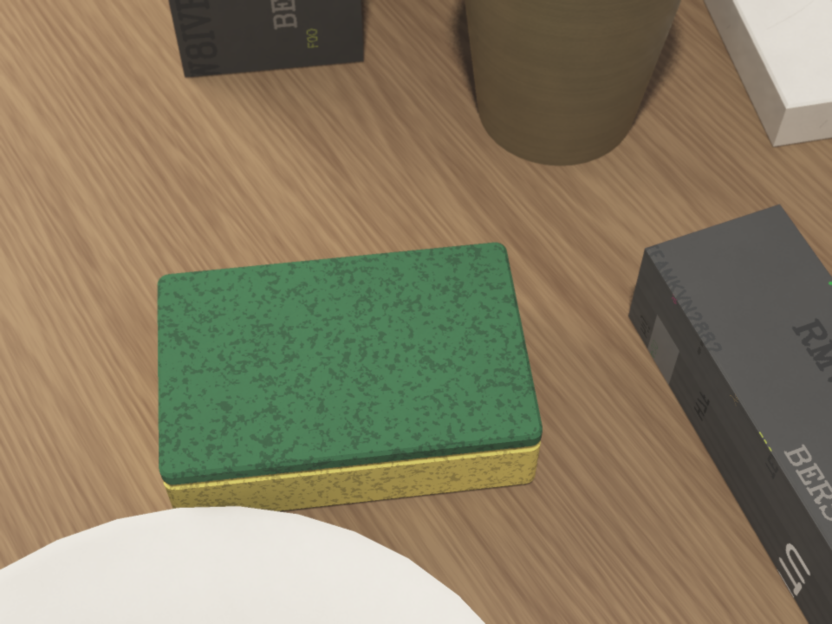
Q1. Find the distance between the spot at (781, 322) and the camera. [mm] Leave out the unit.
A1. 362

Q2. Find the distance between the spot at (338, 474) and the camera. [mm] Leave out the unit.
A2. 354

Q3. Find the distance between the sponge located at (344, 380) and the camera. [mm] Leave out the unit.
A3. 361

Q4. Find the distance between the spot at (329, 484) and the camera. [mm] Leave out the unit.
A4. 358

